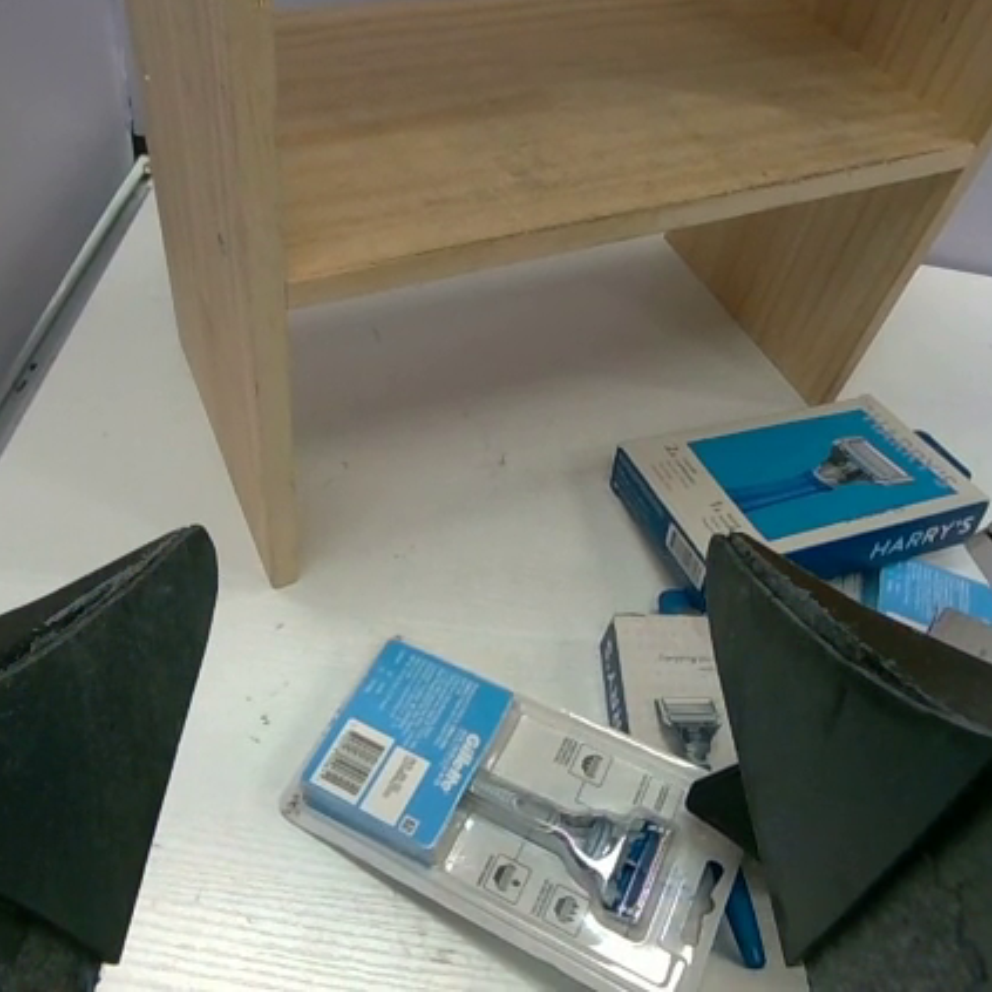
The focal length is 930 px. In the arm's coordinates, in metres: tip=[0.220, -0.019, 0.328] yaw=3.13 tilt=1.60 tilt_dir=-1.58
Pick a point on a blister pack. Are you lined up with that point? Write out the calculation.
Blister pack: pixel (512, 793)
Going straight down, the gripper lands at: (380, 964)
Gap right in the picture: about 0.052 m
Gap up in the picture: about 0.066 m
Picture right, in the arm's axes = (cos(yaw), sin(yaw)) = (cos(3.13), sin(3.13)) = (-1.000, 0.012)
Picture up, in the arm's axes = (-sin(yaw), cos(yaw)) = (-0.012, -1.000)
Move = gap right * picture right + gap up * picture up = 0.052 * (-1.000, 0.012) + 0.066 * (-0.012, -1.000) = (-0.053, -0.065) m
New position = tip + move = (0.220, -0.019) + (-0.053, -0.065) = (0.167, -0.084) m
Distance to move = sqrt((-0.053)^2 + (-0.065)^2) = 0.084 m
Lined up (within 0.02 m)? 0.084 >= 0.02, so no
